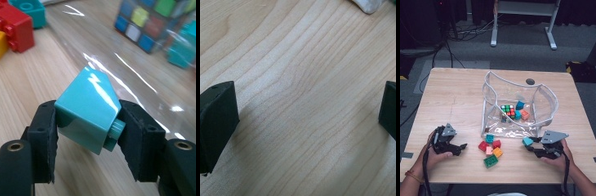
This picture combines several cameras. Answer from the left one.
Input: The teal block located at (89, 112) — how wide is it in reality? I need it in centimetres.
Output: 2.9
